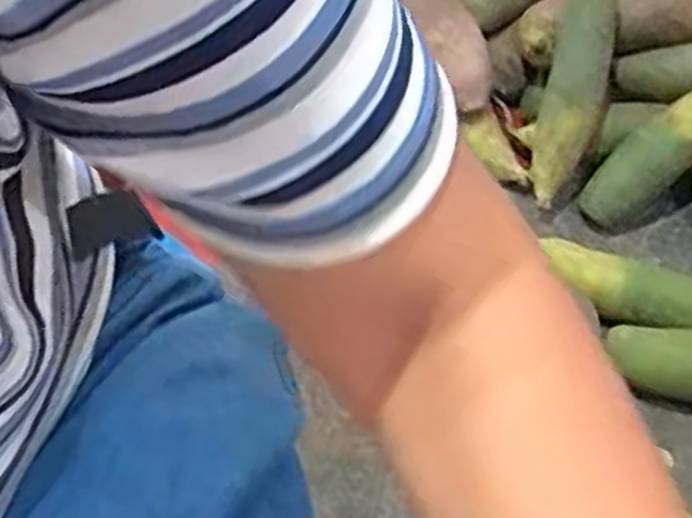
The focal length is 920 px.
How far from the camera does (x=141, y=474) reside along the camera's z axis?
313 mm

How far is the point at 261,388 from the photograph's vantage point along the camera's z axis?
0.353m

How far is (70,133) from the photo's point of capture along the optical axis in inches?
8.78

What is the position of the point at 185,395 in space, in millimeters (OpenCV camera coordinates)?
(-55, 47, 333)

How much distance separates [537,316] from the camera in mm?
249

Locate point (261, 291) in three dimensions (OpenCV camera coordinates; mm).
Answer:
(-25, 10, 283)

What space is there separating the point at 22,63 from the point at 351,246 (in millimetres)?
86

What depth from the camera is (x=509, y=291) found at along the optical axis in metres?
0.248

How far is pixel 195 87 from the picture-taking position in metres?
0.198

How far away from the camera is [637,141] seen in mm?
804

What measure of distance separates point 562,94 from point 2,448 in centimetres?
67.0

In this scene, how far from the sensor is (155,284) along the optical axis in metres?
0.394

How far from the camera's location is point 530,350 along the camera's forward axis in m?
0.242

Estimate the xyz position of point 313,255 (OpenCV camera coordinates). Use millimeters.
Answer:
(-8, -1, 235)
